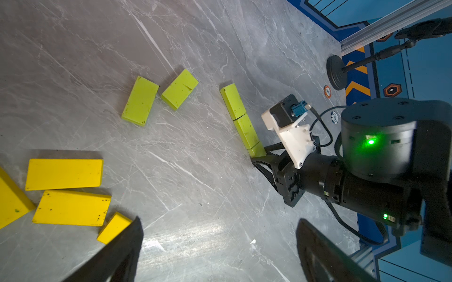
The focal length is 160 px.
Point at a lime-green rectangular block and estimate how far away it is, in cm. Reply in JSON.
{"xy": [229, 92], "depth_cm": 29.7}
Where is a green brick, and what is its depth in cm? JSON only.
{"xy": [256, 152], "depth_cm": 31.5}
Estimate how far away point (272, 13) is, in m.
0.413
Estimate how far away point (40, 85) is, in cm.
17.8
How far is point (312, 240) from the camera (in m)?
0.082
